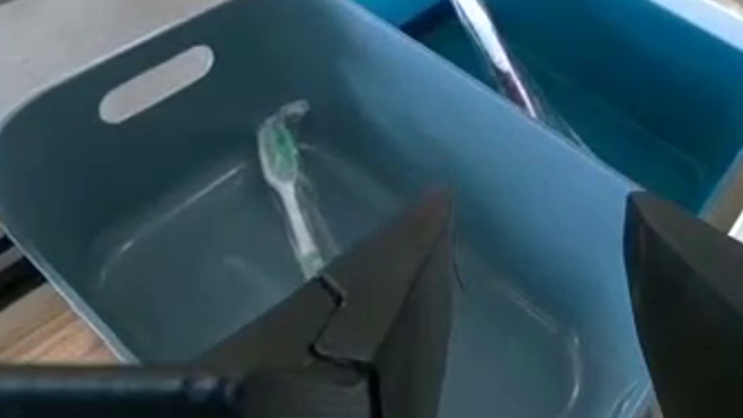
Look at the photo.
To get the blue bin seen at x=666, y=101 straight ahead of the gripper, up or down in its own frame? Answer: Down.
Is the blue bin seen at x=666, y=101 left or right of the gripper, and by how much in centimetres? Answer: 8.6 cm right.
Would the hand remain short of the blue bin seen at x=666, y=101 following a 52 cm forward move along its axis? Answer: No.
